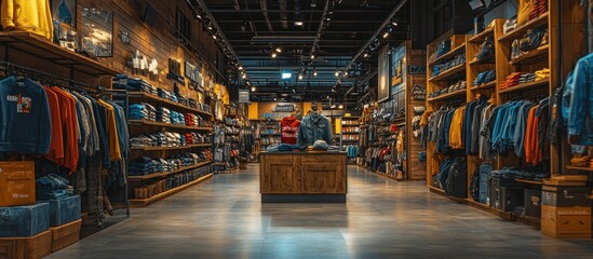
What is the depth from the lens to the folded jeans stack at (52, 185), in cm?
580.9
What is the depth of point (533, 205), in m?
7.350
